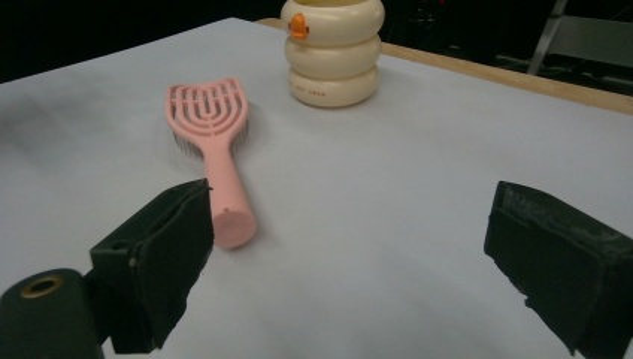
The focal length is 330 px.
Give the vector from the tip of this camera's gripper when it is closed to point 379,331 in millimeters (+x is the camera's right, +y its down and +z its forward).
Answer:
(25, 73, 57)

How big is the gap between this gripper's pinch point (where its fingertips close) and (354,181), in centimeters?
14.8

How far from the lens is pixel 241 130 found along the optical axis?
0.975 feet

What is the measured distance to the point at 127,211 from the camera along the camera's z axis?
0.245m

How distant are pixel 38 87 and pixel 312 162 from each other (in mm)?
414

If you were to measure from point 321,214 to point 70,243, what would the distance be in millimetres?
176

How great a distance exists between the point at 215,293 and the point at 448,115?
0.889ft

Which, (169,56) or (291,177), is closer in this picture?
(291,177)

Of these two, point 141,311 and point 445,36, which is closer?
point 141,311

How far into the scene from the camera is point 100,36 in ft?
3.179

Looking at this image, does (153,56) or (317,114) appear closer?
(317,114)

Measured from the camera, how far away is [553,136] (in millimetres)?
293

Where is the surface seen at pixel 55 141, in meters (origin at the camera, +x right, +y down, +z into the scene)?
(-0.264, -0.038, 0.327)

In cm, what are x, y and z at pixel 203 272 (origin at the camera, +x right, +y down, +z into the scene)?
(-7.0, 5.8, 20.1)

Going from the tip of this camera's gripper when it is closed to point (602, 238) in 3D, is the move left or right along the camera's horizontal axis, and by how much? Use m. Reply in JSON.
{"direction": "right", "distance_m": 0.046}

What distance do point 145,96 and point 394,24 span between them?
1347 mm

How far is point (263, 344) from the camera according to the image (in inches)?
6.58

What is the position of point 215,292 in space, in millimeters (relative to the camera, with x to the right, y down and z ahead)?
(-59, 67, 191)

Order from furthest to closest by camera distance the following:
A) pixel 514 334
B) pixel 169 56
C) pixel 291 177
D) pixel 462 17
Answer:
pixel 462 17 → pixel 169 56 → pixel 291 177 → pixel 514 334

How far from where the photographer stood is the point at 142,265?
6.0cm

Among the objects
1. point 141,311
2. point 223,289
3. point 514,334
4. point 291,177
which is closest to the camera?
point 141,311

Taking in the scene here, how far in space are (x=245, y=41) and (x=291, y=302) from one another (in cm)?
47.0

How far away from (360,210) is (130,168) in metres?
0.205

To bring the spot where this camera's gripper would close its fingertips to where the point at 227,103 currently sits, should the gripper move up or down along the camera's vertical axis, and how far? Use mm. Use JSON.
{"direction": "up", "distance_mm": 77}

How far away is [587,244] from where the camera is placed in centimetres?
6.2

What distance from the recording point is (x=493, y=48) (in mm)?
1539

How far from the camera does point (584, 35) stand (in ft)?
4.299
